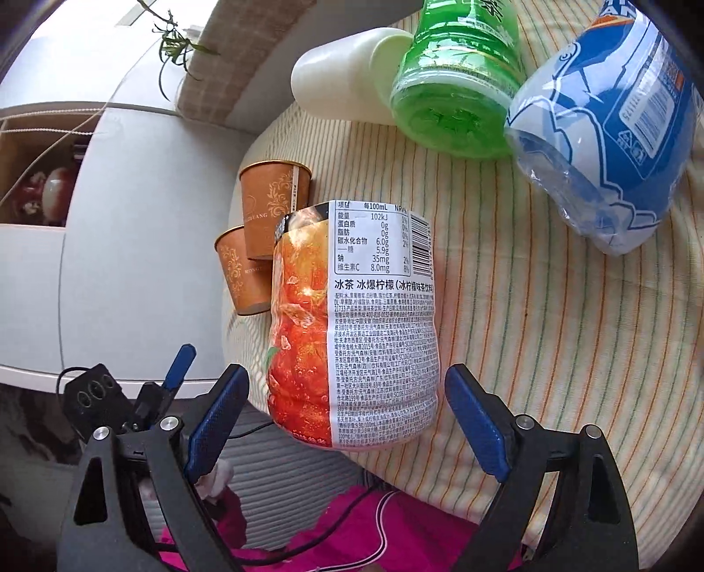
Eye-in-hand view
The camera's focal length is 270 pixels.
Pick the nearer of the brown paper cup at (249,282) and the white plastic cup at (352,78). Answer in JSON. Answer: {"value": "white plastic cup"}
